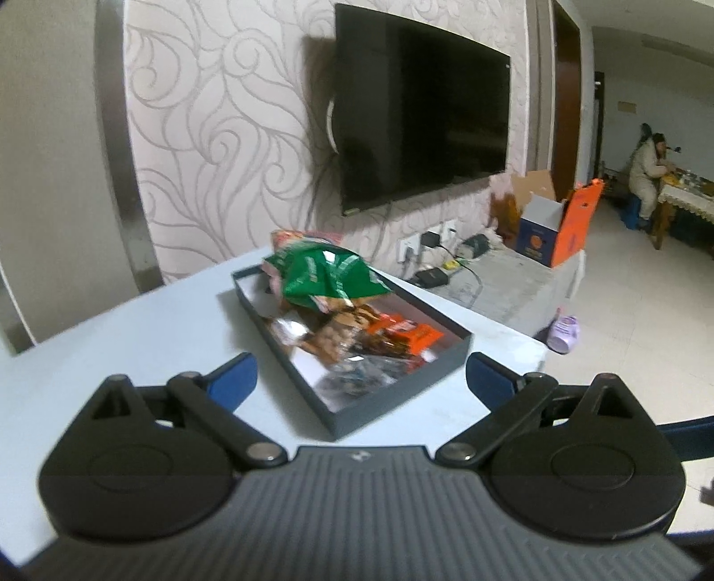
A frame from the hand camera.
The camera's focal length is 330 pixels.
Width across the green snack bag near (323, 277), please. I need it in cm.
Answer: 7 cm
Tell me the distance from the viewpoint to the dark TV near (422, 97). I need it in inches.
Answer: 33 in
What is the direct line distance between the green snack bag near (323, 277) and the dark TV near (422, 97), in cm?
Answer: 73 cm
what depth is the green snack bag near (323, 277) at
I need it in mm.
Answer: 352 mm
